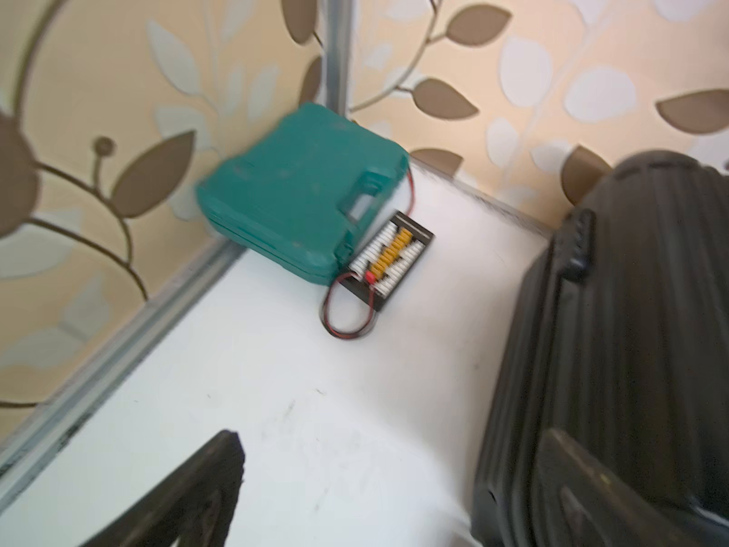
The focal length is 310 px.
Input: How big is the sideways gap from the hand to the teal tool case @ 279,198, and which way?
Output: My estimate is 13.4 centimetres left.
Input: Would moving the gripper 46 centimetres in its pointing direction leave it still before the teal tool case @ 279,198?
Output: no
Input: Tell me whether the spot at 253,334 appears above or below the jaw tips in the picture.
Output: The spot at 253,334 appears above the jaw tips in the picture.
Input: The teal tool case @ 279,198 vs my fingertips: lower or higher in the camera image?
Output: The teal tool case @ 279,198 is higher in the camera image.
